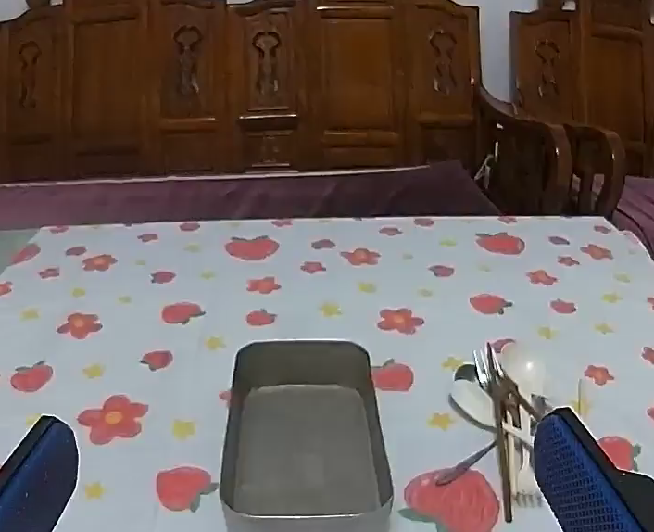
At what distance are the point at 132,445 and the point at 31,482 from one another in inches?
16.90

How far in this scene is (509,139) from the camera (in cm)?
127.2

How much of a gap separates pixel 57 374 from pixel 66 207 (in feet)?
2.83

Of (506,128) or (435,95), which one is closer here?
(506,128)

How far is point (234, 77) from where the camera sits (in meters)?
1.48

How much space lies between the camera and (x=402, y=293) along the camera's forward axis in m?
0.73

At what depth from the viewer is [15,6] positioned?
4.633 feet

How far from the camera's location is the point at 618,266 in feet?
2.63

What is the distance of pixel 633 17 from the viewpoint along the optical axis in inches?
57.52

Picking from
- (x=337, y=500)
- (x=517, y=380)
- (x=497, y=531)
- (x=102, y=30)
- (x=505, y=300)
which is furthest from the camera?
(x=102, y=30)

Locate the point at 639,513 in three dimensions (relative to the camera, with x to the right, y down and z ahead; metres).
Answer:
(0.051, 0.040, 0.076)

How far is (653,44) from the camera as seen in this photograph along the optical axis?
1483 mm

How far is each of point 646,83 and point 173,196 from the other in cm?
144.0

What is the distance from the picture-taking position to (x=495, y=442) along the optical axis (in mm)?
483

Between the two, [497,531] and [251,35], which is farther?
[251,35]

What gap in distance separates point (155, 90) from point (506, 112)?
0.93 m

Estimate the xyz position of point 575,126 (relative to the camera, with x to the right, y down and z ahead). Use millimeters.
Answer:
(545, -302, 1138)

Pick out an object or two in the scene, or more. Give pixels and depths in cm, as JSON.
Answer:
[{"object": "metal tray", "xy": [305, 451], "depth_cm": 47.8}, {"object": "carved wooden sofa", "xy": [169, 72], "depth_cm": 147.2}, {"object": "matching armchair", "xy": [631, 90], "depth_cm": 152.6}]
